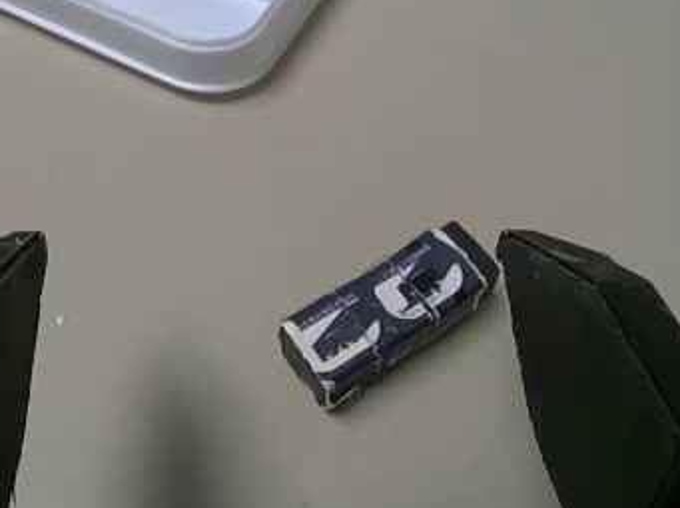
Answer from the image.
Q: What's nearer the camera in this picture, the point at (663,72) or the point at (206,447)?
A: the point at (206,447)
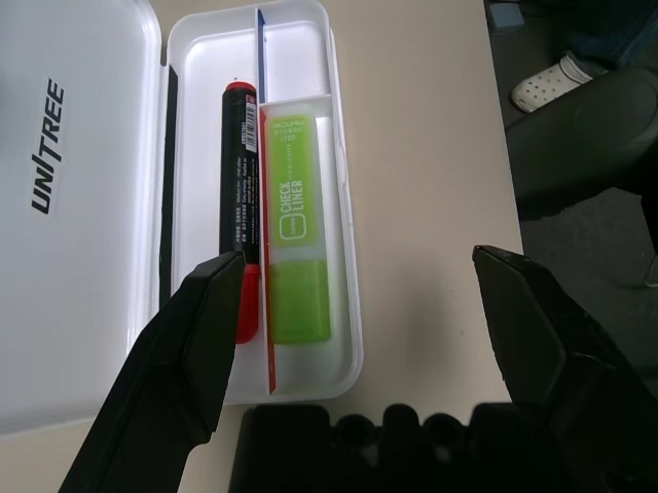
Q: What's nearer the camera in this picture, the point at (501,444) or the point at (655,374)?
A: the point at (501,444)
